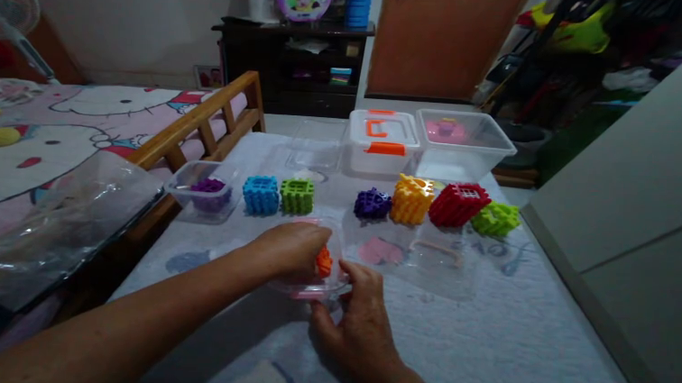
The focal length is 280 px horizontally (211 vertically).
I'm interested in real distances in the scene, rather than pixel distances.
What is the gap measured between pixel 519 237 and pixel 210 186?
0.539m

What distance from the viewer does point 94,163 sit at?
1.344 ft

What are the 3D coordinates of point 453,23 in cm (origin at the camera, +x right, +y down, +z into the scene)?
(78.0, -156.0, 191.3)

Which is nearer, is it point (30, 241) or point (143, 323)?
point (143, 323)

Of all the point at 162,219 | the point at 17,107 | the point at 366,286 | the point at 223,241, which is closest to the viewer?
the point at 366,286

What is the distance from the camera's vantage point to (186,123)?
23.40 inches

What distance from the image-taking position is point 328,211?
1.705 feet

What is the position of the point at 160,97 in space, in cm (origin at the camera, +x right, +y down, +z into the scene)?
(-71.7, -49.4, 99.8)

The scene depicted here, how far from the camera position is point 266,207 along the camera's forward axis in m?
0.482

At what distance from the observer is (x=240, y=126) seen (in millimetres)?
943

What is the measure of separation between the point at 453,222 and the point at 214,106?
692mm

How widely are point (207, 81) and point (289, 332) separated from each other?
8.391ft

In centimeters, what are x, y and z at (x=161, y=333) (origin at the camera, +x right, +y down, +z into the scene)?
(-13.4, 14.1, 20.8)

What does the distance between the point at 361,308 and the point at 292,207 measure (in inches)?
9.60

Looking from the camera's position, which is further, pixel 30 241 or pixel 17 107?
pixel 17 107

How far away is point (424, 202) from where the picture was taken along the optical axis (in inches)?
18.87

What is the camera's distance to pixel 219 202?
1.450 feet

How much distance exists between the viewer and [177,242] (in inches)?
17.25

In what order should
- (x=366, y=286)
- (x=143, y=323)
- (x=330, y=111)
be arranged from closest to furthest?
(x=143, y=323) → (x=366, y=286) → (x=330, y=111)

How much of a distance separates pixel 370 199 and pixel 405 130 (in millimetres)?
238

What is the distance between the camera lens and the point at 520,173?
154.8 cm

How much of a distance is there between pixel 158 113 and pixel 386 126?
0.835m
